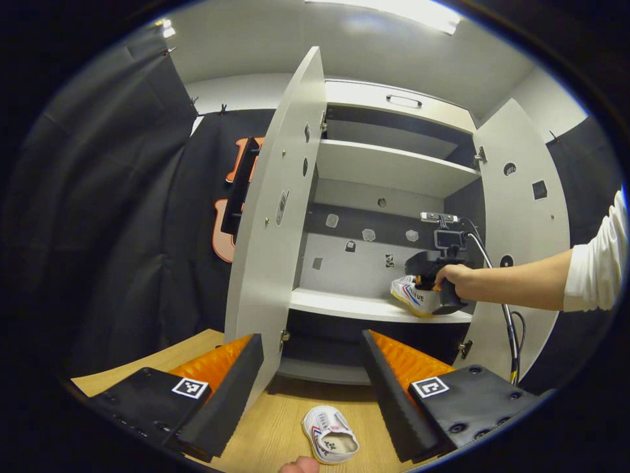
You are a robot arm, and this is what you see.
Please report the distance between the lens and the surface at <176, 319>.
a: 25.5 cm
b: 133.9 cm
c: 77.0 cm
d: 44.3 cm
c

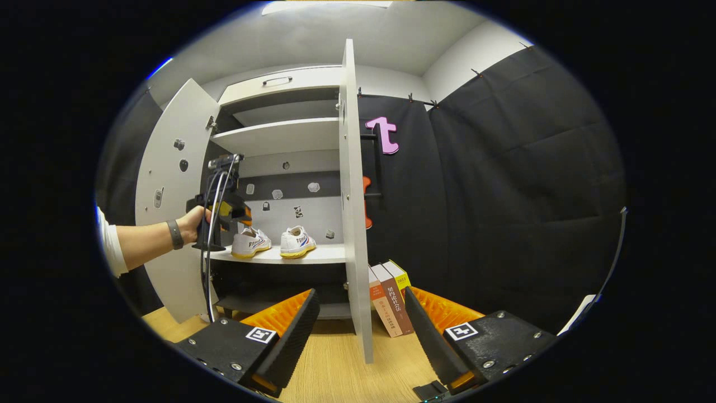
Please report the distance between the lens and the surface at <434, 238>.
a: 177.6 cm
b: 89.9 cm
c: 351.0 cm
b

